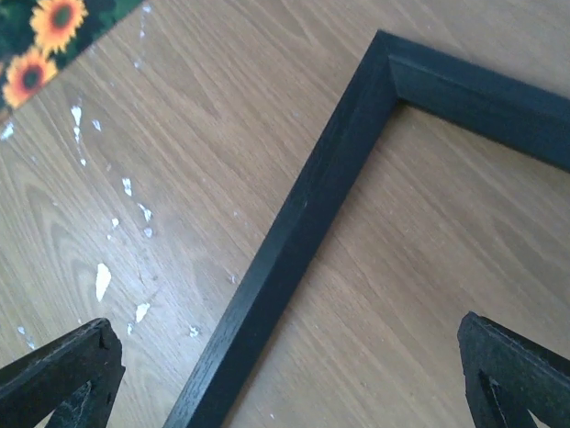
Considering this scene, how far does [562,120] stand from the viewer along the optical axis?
158mm

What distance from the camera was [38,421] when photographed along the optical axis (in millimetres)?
65

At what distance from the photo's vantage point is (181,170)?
0.730ft

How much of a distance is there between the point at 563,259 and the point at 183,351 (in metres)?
0.206

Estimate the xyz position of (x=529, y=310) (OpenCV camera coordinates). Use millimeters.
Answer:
(119, 47, 171)

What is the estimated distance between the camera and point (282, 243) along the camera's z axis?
0.185m

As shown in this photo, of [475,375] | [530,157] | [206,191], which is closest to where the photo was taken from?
[475,375]

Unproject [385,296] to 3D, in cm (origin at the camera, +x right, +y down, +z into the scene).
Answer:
(5.3, 4.3, 18.7)

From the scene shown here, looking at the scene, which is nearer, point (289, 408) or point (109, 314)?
point (289, 408)

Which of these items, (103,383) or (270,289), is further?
(270,289)

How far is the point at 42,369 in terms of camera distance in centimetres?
6.7

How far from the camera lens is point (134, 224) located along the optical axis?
0.741 ft

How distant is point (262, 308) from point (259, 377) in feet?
0.136

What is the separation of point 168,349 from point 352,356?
10.7cm

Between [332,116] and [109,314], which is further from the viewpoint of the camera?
[109,314]

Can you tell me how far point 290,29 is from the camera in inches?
8.55

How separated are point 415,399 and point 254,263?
0.349ft

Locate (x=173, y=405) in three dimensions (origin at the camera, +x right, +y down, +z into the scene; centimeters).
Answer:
(-6.5, 11.1, 20.7)

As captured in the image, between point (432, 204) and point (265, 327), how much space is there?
111mm

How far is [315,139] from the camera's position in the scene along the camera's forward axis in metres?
0.206

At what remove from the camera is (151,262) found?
0.722ft

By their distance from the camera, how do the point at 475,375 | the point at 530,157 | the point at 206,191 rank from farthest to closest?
the point at 206,191, the point at 530,157, the point at 475,375

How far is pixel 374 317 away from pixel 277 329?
53 millimetres
